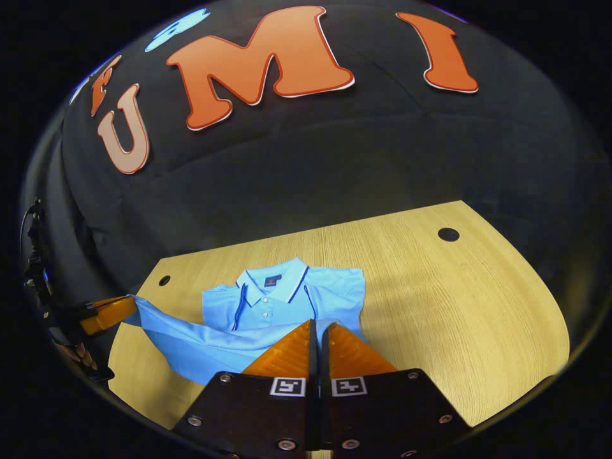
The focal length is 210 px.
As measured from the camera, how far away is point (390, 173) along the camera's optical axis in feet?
1.389

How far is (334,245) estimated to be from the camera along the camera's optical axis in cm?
46.7

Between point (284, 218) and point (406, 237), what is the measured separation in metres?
0.303

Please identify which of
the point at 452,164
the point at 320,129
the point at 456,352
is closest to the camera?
the point at 456,352

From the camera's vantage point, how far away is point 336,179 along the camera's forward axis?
17.26 inches

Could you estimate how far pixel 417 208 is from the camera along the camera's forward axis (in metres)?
0.503

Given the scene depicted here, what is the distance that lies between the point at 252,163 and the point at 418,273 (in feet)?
1.360

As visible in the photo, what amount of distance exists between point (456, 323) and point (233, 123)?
555mm

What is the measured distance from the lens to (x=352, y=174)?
0.428 metres

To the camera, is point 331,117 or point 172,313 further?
point 172,313

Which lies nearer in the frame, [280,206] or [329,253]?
[329,253]

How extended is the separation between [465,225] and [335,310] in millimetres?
389

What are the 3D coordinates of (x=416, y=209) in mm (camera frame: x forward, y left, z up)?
(502, -303, 65)

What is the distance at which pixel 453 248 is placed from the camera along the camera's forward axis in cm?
34.6

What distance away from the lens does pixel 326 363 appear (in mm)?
83

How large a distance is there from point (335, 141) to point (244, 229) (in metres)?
0.348

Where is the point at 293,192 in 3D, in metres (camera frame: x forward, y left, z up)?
(0.462, 0.029, 0.097)

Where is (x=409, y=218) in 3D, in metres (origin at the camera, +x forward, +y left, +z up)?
(0.479, -0.266, 0.034)

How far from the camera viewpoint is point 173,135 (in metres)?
0.342

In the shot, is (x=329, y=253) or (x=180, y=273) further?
(x=180, y=273)

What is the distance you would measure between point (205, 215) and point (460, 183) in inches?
27.72

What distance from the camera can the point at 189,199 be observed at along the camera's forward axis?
469 mm

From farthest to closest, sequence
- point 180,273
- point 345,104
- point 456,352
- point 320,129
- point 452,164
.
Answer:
point 180,273
point 452,164
point 320,129
point 345,104
point 456,352
